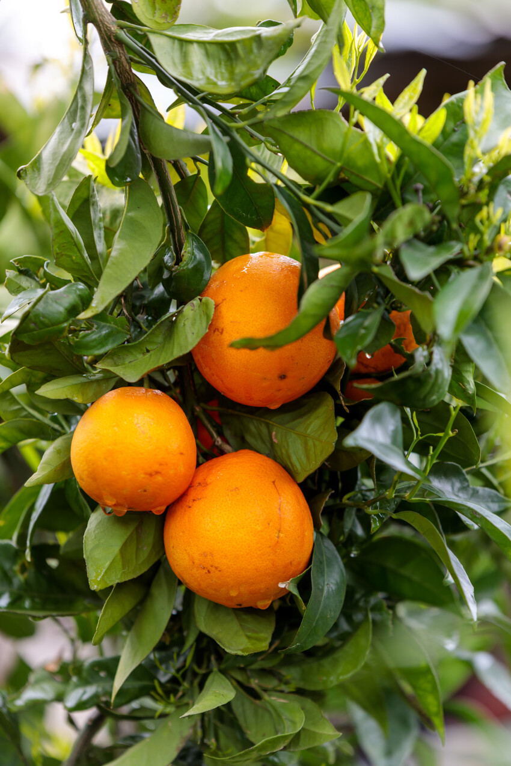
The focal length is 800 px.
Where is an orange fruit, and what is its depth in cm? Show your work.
Location: (240, 531)
Edges: (221, 603), (258, 453)
Size in the image = √((258 - 221)² + (603 - 453)²) = 154 px
True size ≈ 7.9 cm
Depth = focal length · true size / size in the image = 800 · 7.9 / 154 = 41.0 cm
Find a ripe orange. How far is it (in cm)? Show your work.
Location: (260, 315)
Edges: (246, 256), (274, 407)
Size in the image = √((274 - 246)² + (407 - 256)²) = 154 px
True size ≈ 7.8 cm
Depth = focal length · true size / size in the image = 800 · 7.8 / 154 = 40.5 cm
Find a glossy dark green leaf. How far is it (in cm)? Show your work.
Location: (218, 53)
Edges: (157, 56), (279, 49)
Size in the image = √((279 - 157)² + (56 - 49)²) = 122 px
True size ≈ 5.7 cm
Depth = focal length · true size / size in the image = 800 · 5.7 / 122 = 37.4 cm
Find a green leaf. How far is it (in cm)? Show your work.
Location: (62, 138)
Edges: (36, 193), (91, 60)
Size in the image = √((91 - 36)² + (193 - 60)²) = 144 px
True size ≈ 7.0 cm
Depth = focal length · true size / size in the image = 800 · 7.0 / 144 = 38.9 cm
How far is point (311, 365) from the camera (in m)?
0.41
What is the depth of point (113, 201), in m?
0.51
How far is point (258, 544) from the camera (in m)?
0.40
